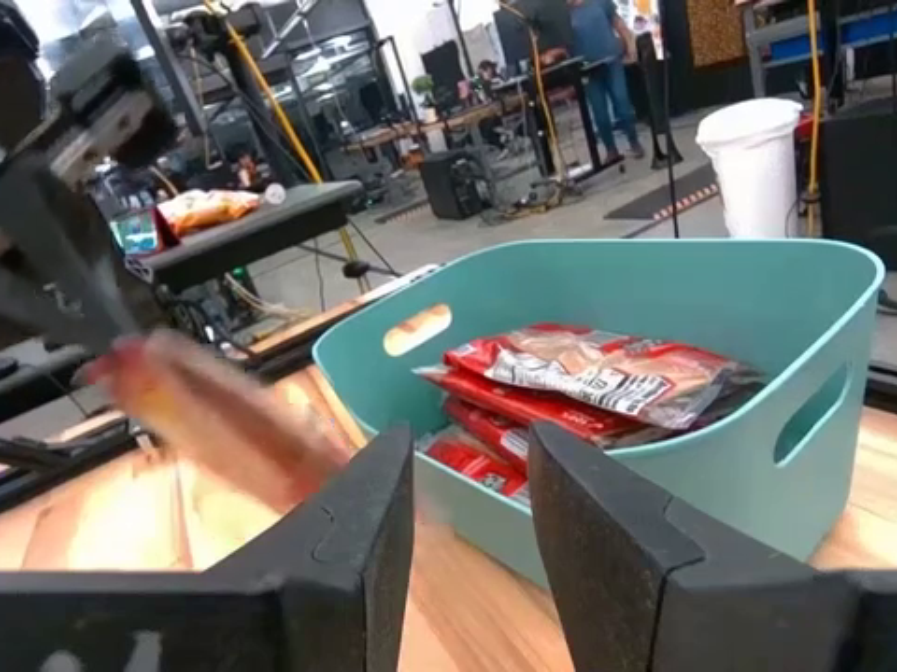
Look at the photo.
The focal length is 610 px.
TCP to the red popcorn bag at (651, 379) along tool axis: 17.1 cm
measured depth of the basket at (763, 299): 30.2 cm
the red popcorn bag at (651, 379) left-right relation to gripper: Right
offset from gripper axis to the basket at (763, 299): Right: 15.9 cm, down: 3.2 cm
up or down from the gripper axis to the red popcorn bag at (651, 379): Down
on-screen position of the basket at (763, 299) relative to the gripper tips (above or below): Above
